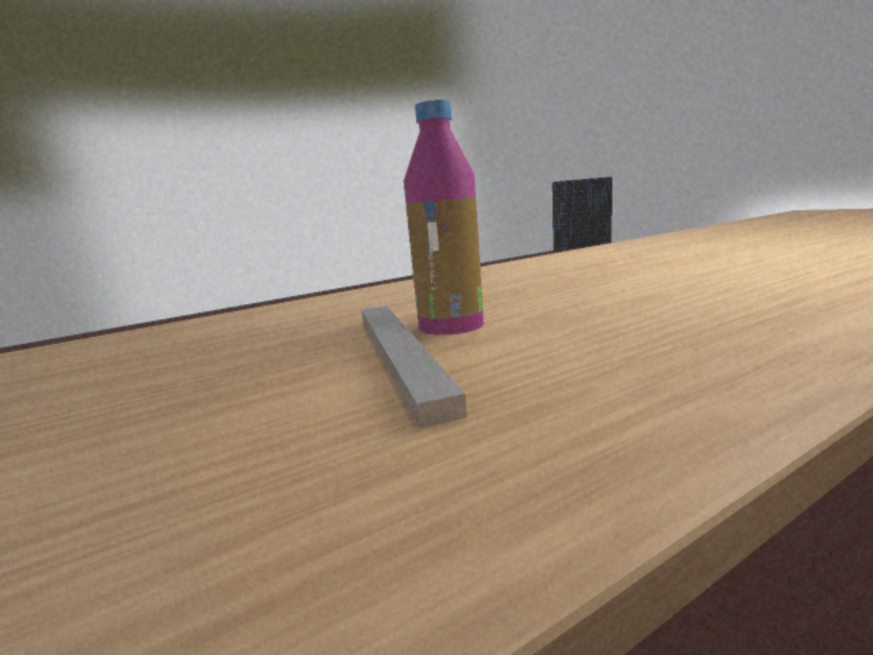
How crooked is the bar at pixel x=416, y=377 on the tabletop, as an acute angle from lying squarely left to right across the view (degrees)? 74
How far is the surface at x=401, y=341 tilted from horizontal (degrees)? 0
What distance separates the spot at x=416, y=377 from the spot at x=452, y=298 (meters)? 0.131
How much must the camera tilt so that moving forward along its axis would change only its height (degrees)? 74
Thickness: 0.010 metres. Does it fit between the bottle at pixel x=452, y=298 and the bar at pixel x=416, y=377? Yes.
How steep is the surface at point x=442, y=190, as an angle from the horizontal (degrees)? 90
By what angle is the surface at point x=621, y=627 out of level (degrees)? 90
